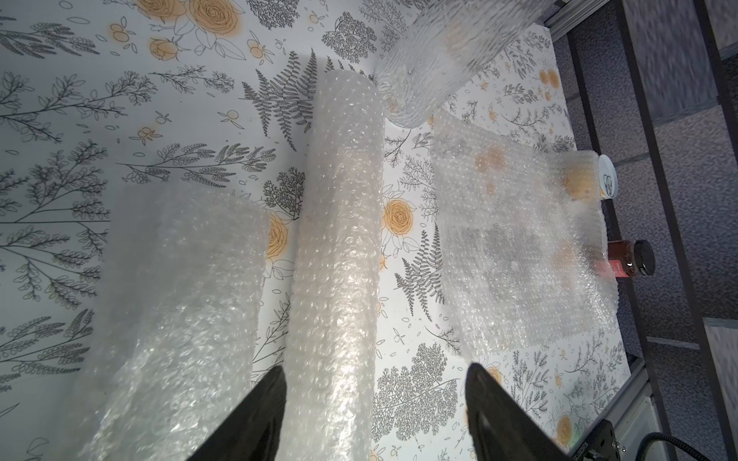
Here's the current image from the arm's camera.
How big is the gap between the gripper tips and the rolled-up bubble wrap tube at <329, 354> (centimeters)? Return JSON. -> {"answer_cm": 9.7}
